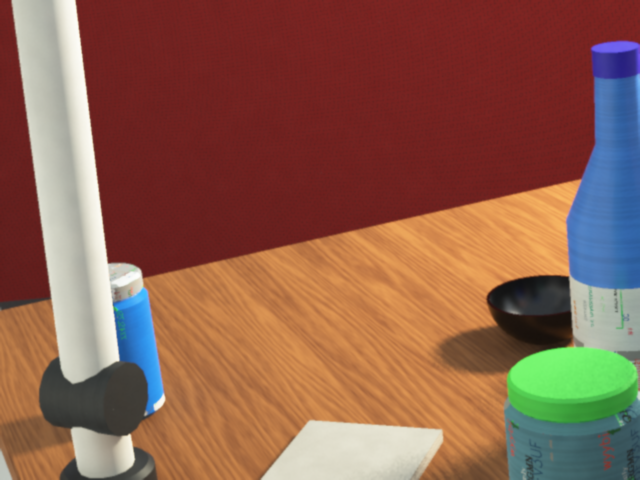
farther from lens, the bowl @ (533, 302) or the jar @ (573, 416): The bowl.
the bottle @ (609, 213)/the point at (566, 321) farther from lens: The point at (566, 321).
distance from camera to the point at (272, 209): 403.0 centimetres.
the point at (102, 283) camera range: 104.7 centimetres.
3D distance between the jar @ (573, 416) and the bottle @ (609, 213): 18.7 centimetres.
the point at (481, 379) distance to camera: 124.4 centimetres.
